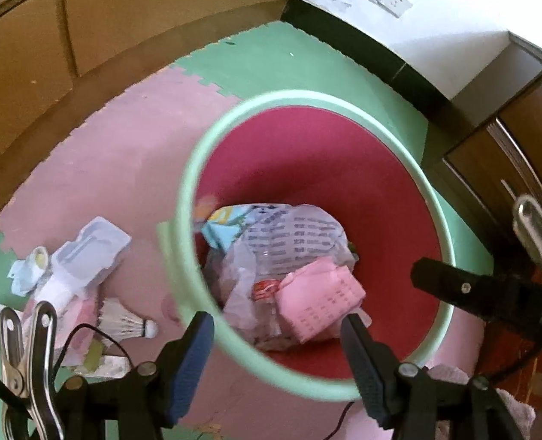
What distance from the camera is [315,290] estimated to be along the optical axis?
0.245 metres

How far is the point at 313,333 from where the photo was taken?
22.4 centimetres

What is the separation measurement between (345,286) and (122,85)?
595 millimetres

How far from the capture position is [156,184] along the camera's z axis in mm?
423

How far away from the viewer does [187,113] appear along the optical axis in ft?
1.646

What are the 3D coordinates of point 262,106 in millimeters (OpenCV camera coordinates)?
(-7, -92, 197)

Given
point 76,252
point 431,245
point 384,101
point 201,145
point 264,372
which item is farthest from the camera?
point 384,101

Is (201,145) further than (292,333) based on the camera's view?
No

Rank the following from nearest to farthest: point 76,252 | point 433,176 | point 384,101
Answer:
point 76,252
point 433,176
point 384,101

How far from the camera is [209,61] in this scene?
592mm

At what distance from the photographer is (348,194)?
0.308 metres

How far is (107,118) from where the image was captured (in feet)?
1.472

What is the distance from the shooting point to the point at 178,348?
8.1 cm

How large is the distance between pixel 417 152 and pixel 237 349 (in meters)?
0.772

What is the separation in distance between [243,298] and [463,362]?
0.613m

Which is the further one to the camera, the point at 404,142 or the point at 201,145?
the point at 404,142

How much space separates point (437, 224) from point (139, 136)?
507 millimetres

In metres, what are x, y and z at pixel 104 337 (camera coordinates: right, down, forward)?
(-0.228, 0.152, 0.276)

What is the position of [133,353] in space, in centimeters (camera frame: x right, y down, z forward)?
(-20.3, 18.8, 30.9)

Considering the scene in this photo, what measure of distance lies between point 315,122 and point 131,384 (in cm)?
24.6

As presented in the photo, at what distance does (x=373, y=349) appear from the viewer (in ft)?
0.260

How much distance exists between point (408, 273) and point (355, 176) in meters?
0.123

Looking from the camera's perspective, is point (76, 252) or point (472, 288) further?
point (76, 252)
